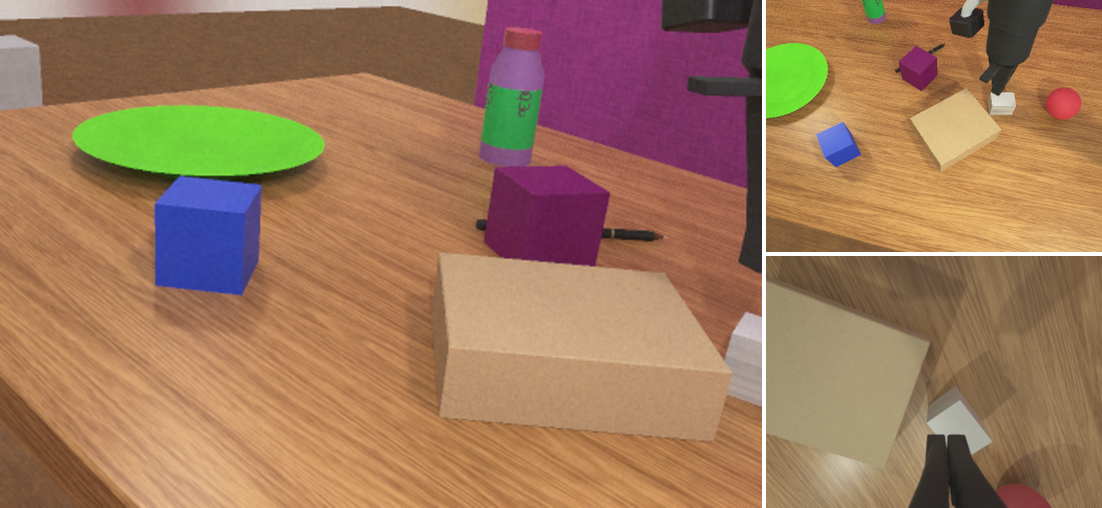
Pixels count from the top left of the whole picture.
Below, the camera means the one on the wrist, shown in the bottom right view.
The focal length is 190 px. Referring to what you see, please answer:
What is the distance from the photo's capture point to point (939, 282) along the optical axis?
14.2 cm

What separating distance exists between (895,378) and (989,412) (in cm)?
9.2

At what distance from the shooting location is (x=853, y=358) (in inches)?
4.81

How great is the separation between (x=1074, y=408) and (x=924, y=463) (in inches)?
5.68

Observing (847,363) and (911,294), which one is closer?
(847,363)

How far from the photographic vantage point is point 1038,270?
14.0 cm

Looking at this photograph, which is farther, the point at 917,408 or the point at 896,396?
the point at 917,408

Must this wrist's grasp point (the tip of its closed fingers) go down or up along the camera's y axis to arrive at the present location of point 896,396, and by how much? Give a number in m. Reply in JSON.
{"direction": "up", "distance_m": 0.026}

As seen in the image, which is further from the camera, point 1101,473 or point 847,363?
point 1101,473

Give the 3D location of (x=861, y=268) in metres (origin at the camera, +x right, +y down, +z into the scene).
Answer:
(-0.052, -0.082, 0.140)

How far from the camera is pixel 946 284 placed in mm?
143

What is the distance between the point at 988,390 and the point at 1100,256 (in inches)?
4.80

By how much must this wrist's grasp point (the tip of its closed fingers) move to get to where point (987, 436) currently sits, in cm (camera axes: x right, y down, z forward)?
(3.3, 0.4, 3.4)

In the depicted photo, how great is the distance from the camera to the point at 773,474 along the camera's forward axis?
0.628 ft

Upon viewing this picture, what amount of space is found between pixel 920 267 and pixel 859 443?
134 mm

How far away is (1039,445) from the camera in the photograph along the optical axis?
7.14 inches

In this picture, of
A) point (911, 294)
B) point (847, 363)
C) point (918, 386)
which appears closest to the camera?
point (847, 363)

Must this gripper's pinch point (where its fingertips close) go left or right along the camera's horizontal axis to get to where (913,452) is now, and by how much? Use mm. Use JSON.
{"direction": "left", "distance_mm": 26}

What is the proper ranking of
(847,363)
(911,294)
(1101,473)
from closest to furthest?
(847,363) < (911,294) < (1101,473)

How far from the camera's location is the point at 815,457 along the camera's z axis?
0.186m

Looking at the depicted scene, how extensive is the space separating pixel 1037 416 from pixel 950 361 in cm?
9.3

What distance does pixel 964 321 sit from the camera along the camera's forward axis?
150 mm

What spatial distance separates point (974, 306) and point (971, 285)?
15 mm

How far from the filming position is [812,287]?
143mm

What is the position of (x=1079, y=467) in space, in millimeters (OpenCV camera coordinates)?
(141, 82, 188)

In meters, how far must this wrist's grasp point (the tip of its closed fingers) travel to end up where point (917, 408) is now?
0.067

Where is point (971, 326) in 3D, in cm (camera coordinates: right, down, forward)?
(2.9, -4.3, 15.1)
